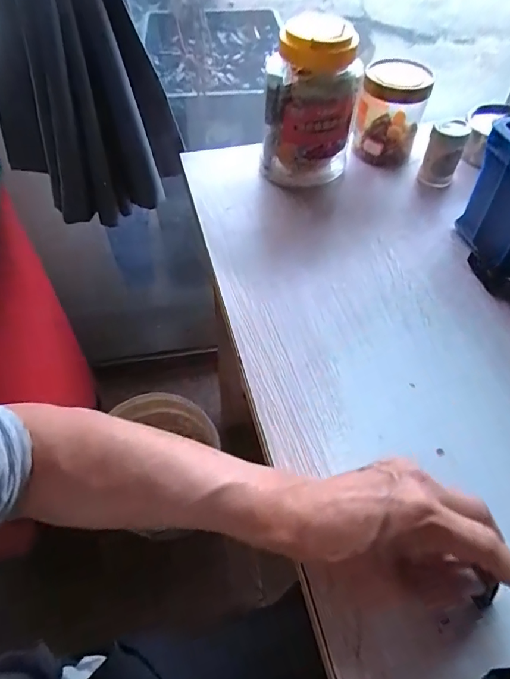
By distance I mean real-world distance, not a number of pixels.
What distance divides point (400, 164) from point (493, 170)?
0.18m

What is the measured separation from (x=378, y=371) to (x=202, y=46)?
89.2 cm

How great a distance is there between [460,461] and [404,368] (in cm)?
9.4

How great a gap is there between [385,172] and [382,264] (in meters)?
0.20

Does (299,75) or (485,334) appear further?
(299,75)

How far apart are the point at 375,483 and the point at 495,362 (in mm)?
215

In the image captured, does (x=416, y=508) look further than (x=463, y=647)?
No

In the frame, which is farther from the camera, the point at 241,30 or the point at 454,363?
the point at 241,30

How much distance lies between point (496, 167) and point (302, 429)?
33.7 centimetres

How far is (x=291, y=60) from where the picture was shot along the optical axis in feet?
1.65

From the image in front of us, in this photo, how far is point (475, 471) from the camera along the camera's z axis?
1.227 feet

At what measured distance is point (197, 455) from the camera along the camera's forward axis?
341mm

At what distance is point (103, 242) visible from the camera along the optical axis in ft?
3.54

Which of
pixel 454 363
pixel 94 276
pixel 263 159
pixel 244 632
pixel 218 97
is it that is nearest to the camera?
pixel 454 363

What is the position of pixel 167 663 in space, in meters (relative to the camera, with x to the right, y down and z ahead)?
(-0.093, 0.346, 0.487)

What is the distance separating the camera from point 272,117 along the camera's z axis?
56.7 centimetres

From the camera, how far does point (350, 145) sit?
0.65m

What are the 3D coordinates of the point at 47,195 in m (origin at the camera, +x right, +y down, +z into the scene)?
(-0.413, -0.288, 0.919)

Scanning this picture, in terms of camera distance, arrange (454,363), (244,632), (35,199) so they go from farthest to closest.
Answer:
1. (35,199)
2. (244,632)
3. (454,363)

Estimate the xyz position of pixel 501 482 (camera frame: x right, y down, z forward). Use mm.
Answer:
(198, 115, 370)

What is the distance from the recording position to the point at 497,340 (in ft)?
1.48

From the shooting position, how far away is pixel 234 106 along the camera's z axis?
105.2cm

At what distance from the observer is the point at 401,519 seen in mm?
269
